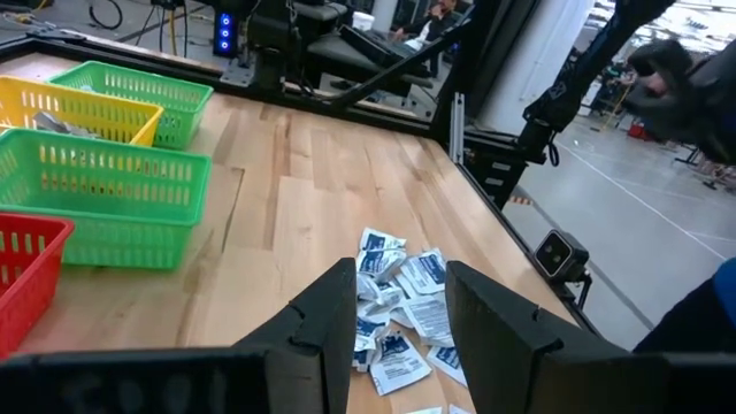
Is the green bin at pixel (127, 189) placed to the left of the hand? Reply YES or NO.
YES.
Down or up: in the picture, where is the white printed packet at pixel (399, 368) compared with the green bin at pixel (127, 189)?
Down.
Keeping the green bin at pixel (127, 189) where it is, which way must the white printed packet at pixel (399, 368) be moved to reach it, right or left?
Left.
